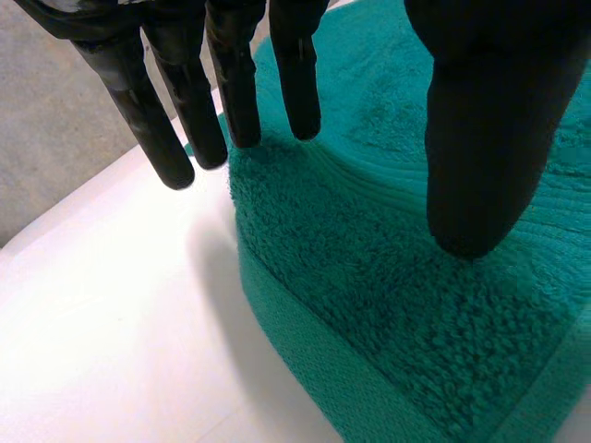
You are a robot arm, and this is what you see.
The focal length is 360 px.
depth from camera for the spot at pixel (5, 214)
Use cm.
Somewhere near 53.5 centimetres.
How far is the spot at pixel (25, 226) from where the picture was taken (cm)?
Estimated at 54.8 centimetres.
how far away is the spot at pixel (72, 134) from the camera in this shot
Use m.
That's 0.532 metres.
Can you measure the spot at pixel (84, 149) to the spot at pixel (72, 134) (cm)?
Close to 2.7 centimetres.
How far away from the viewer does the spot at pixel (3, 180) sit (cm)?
Approximately 51.9 centimetres.
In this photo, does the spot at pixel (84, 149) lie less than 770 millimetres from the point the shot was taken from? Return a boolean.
True
